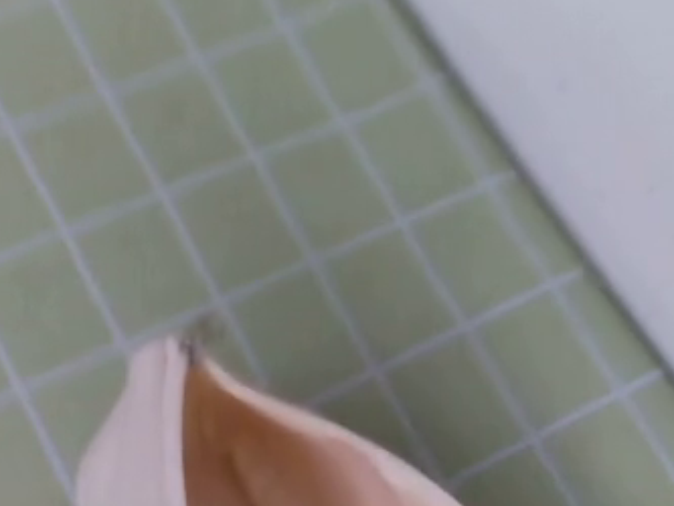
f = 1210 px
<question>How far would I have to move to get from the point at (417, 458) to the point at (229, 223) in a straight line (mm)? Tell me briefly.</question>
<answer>The 3D distance between the point at (417, 458) and the point at (229, 223) comes to 108 mm.</answer>
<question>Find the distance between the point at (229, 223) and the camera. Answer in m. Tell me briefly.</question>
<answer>The depth of the point at (229, 223) is 0.443 m.</answer>
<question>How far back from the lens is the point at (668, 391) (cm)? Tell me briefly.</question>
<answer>In camera coordinates, the point at (668, 391) has a depth of 45.9 cm.</answer>
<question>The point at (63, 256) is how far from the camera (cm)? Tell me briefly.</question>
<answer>From the viewpoint of this photo, the point at (63, 256) is 42.3 cm away.</answer>
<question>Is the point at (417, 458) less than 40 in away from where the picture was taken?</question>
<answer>Yes</answer>
